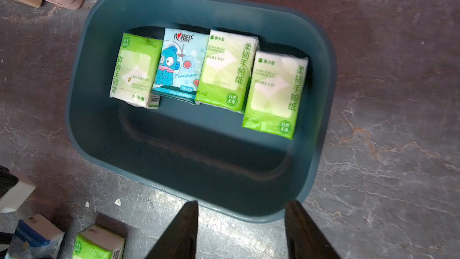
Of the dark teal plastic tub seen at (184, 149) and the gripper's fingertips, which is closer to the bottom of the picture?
the gripper's fingertips

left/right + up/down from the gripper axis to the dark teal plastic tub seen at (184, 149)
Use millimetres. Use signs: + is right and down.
(-66, 66)

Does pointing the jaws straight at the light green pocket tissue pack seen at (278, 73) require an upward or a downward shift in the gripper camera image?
up

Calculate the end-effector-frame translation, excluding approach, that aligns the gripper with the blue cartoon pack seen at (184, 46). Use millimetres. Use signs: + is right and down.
(-60, -41)

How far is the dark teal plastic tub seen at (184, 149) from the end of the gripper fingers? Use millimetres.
156

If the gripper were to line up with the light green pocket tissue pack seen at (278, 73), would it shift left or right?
right

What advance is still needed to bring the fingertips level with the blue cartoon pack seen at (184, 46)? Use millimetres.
154

